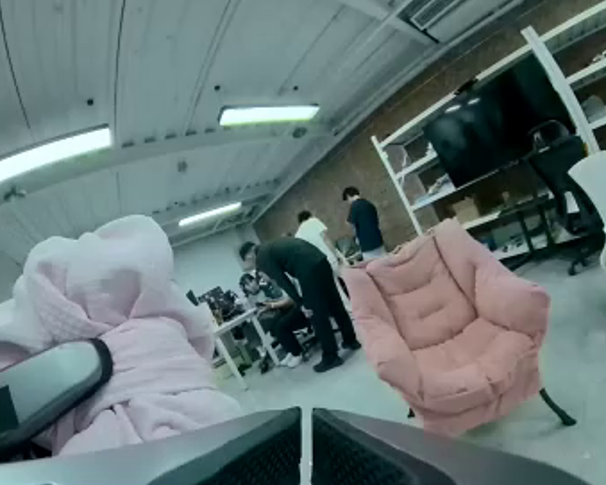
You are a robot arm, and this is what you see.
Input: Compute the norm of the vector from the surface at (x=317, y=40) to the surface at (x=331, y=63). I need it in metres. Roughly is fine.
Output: About 0.5 m.
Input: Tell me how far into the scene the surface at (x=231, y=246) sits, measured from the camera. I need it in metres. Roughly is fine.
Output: About 5.4 m.
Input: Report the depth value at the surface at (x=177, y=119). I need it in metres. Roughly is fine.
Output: About 2.7 m.
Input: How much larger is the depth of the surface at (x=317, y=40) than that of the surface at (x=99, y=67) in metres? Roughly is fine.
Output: About 0.9 m.
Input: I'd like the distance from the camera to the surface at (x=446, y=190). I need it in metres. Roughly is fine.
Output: About 2.8 m.
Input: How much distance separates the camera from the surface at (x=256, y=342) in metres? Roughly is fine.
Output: About 3.2 m.
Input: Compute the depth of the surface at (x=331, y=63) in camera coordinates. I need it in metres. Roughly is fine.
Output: About 2.9 m.
